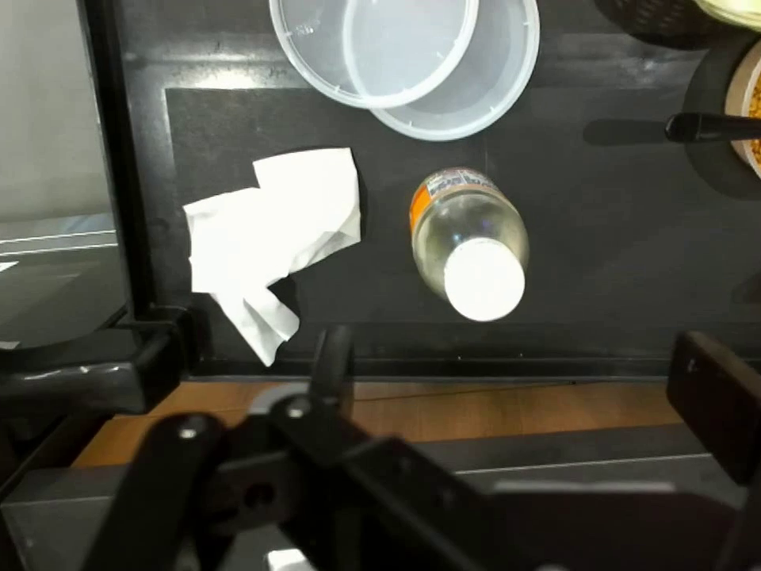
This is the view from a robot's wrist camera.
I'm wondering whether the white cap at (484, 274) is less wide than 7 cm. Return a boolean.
true
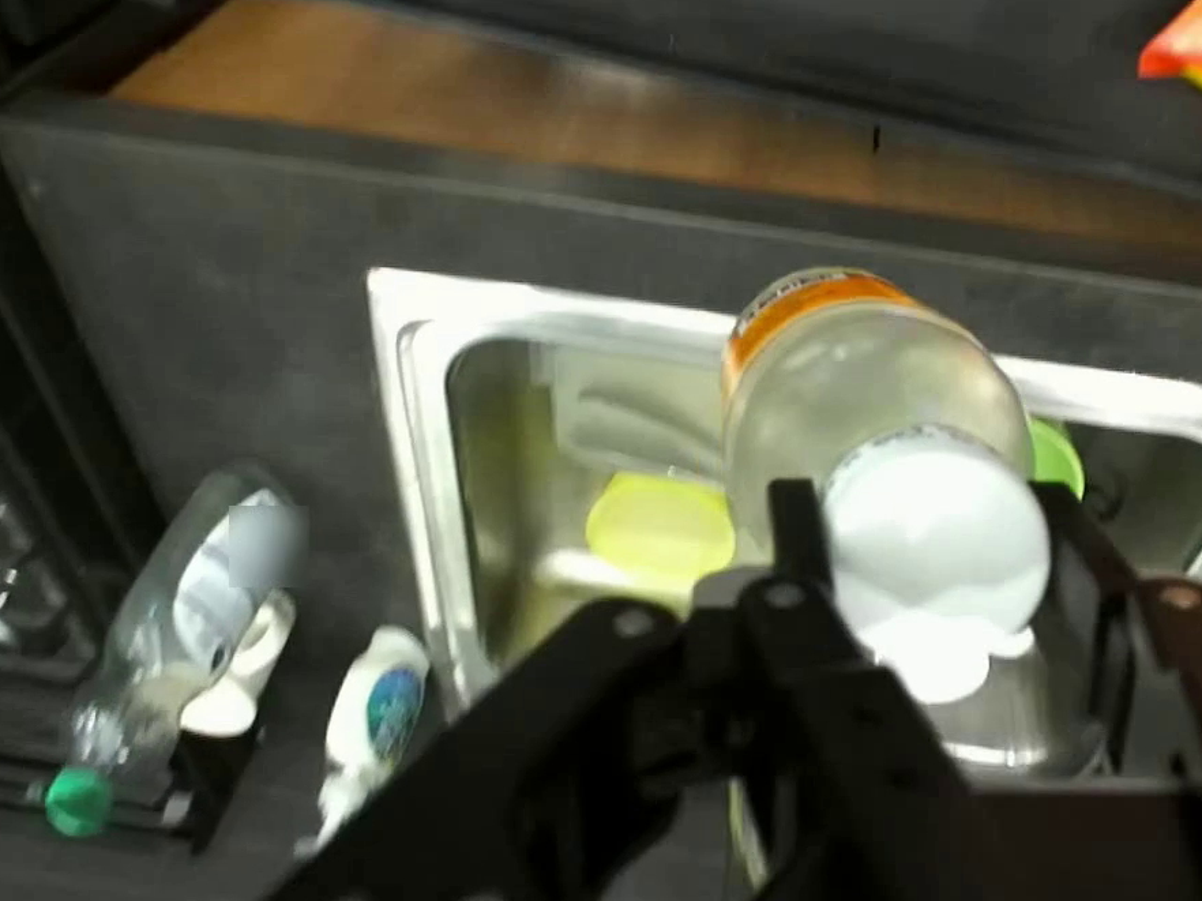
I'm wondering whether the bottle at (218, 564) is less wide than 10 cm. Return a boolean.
true
